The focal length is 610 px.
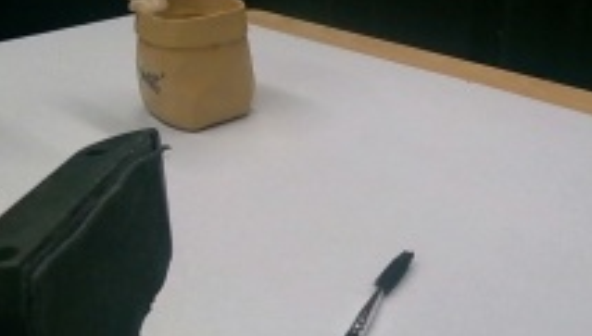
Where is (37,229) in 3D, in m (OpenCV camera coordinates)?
(-0.027, 0.006, 0.069)

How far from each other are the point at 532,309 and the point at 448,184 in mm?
104

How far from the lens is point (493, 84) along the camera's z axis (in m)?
0.524

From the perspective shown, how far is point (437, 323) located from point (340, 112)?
0.219 m

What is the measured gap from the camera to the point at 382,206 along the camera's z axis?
319 mm

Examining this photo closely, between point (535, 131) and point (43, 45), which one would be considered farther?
point (43, 45)

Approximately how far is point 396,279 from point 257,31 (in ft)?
1.370

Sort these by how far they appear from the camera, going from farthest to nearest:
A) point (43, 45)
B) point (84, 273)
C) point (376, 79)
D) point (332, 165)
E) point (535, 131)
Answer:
point (43, 45)
point (376, 79)
point (535, 131)
point (332, 165)
point (84, 273)

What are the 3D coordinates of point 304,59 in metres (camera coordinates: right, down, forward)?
(0.009, -0.097, 0.537)

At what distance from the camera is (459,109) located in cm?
43.0

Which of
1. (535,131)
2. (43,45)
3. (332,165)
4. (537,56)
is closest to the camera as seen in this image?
(332,165)

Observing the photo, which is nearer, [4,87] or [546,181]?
[546,181]

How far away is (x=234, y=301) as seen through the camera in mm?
259

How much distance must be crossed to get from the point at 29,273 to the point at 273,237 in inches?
9.32

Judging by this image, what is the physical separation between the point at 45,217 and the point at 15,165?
0.334 metres

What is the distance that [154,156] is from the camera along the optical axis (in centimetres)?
9.1

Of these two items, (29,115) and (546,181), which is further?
(29,115)

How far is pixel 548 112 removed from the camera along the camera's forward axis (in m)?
0.421

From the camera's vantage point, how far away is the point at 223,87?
40.2 centimetres

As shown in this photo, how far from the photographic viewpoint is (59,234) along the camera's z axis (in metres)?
0.069

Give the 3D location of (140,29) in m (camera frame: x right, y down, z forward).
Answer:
(-0.099, -0.090, 0.396)

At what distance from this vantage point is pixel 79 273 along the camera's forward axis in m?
0.071

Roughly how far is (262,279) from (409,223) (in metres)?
0.081
